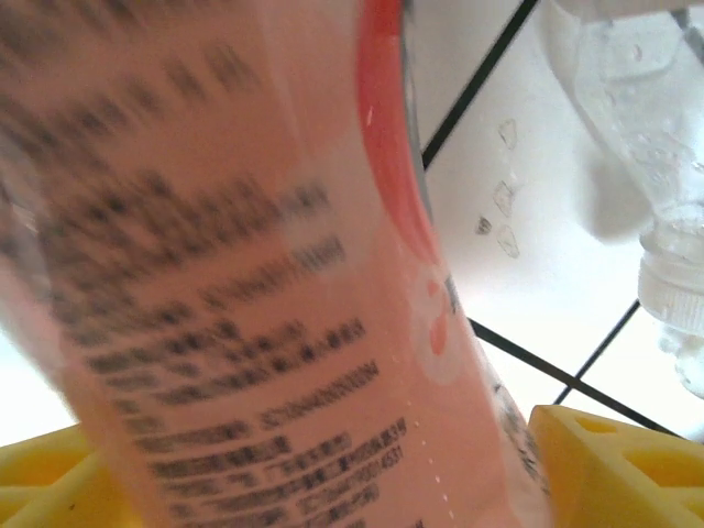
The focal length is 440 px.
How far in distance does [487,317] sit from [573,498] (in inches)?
2.56

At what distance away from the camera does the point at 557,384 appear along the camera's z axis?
0.513ft

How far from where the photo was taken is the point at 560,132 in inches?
4.67

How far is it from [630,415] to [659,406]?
0.014 m

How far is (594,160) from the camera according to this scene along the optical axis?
125 millimetres

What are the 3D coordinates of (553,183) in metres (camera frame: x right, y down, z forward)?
(0.058, -0.024, 0.124)

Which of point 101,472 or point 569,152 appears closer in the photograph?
point 101,472

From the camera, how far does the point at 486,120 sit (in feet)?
0.366

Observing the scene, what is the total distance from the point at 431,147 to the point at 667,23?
0.237 ft

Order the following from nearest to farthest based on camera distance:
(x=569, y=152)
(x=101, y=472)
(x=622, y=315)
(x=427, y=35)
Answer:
(x=101, y=472)
(x=427, y=35)
(x=569, y=152)
(x=622, y=315)

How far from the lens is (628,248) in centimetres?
14.1

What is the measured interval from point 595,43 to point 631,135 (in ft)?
0.098

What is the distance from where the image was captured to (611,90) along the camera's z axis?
11.8 cm

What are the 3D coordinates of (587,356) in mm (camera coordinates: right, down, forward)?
(85, 32, 155)

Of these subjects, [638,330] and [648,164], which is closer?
[648,164]

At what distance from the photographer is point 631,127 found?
12.4 centimetres

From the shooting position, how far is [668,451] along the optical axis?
7.1 centimetres
